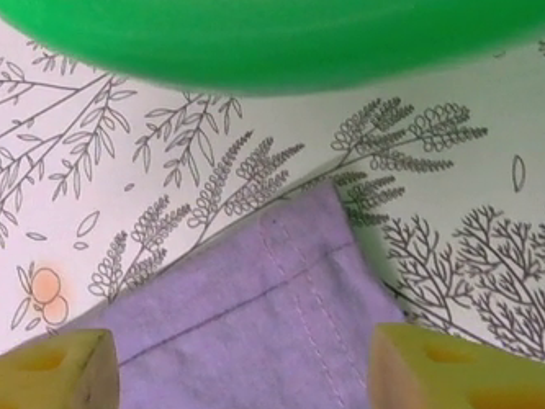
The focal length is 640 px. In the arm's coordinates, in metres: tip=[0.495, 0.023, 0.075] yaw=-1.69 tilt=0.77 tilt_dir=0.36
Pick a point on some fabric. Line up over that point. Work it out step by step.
Fabric: pixel (243, 346)
Spot straight below the gripper: (341, 322)
Error right in the image ≈ -0.025 m
Error up in the image ≈ -0.006 m
Image right, in the arm's axes = (cos(yaw), sin(yaw)) = (cos(-1.69), sin(-1.69)) = (-0.119, -0.993)
Image up, in the arm's axes = (-sin(yaw), cos(yaw)) = (0.993, -0.119)
Move = error right × image right + error up × image up = -0.025 × (-0.119, -0.993) + (-0.006) × (0.993, -0.119) = (-0.003, 0.026) m
Target = tip + move = (0.495, 0.023) + (-0.003, 0.026) = (0.492, 0.049) m
Length of the move = √((-0.003)² + 0.026²) = 0.026 m
Lined up already (within 0.02 m)? 0.026 ≥ 0.02, so no
